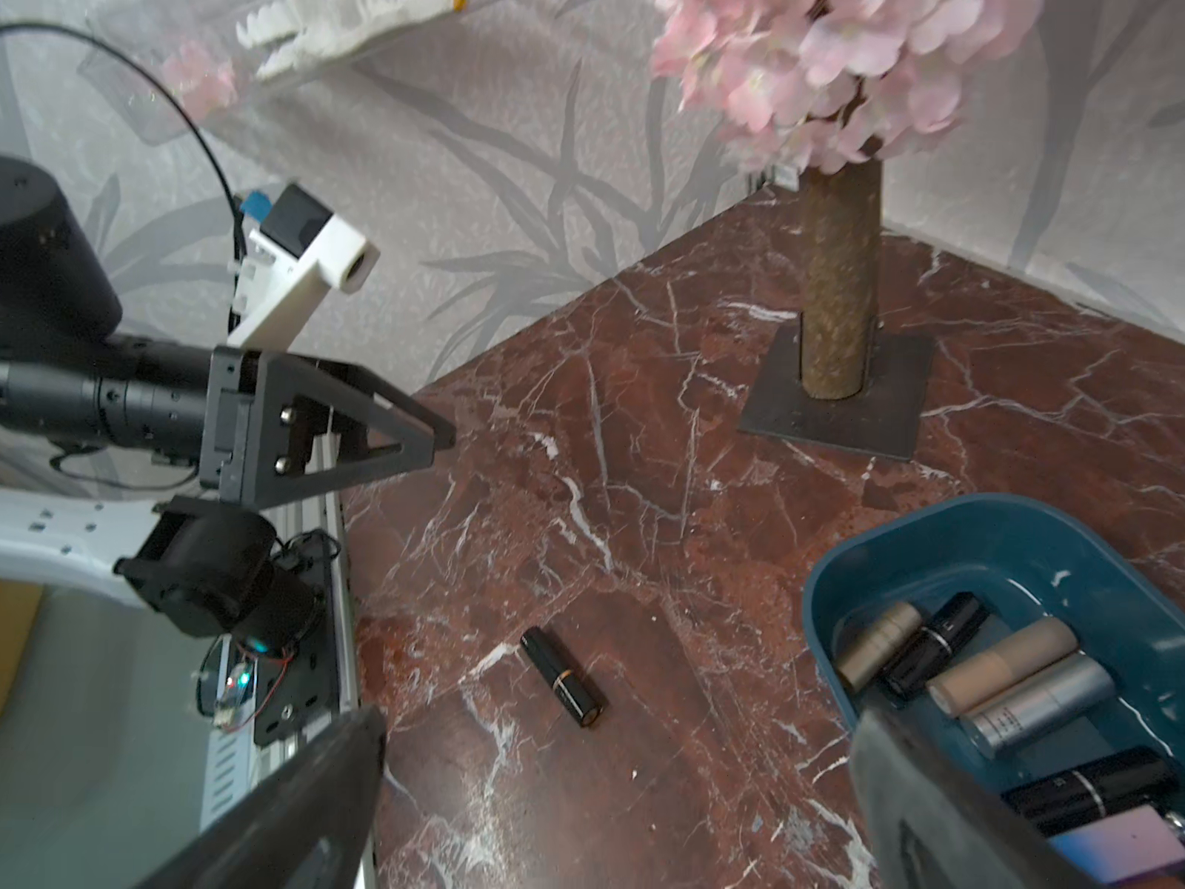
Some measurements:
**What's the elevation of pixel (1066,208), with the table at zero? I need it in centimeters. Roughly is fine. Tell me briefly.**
It's 5 centimetres up.

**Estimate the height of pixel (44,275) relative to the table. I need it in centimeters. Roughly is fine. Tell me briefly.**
It's 32 centimetres up.

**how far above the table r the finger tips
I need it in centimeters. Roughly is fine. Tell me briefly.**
I'd estimate 26 centimetres.

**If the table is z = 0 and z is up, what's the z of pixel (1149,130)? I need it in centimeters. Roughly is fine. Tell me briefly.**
It's 12 centimetres up.

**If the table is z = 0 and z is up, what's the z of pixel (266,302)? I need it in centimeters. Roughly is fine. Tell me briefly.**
It's 27 centimetres up.

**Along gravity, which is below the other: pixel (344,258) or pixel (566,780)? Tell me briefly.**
Pixel (566,780) is lower.

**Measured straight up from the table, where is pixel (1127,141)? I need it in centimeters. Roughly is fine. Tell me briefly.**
It's 11 centimetres up.

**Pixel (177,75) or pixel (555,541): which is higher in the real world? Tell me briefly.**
Pixel (177,75) is higher.

